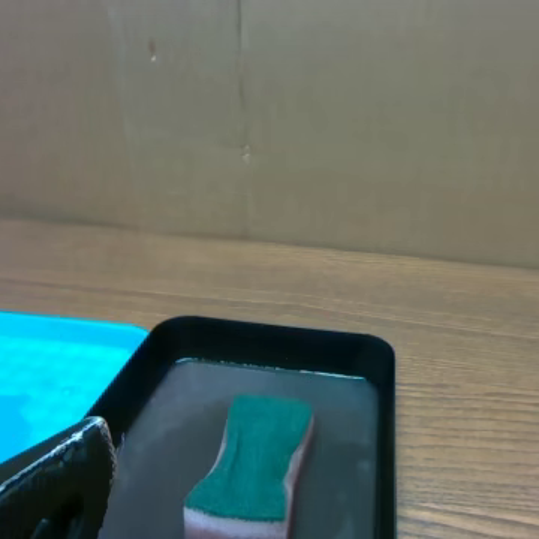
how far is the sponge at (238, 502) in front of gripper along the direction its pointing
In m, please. About 0.111 metres.
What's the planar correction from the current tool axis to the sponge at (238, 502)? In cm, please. Move the gripper 5.6 centimetres to the left and 15.1 centimetres down.
